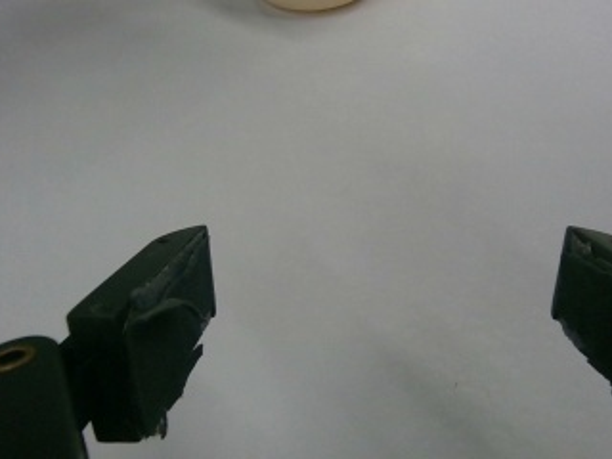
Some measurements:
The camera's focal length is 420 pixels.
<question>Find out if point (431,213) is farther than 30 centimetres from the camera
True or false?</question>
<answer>false</answer>
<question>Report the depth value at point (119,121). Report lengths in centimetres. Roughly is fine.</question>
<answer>25 centimetres</answer>
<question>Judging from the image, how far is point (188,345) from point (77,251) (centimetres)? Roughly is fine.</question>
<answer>15 centimetres</answer>
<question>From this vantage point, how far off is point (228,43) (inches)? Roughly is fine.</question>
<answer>11 inches</answer>
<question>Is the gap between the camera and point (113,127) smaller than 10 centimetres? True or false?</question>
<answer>false</answer>
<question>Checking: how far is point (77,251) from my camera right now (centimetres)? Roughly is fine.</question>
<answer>21 centimetres</answer>
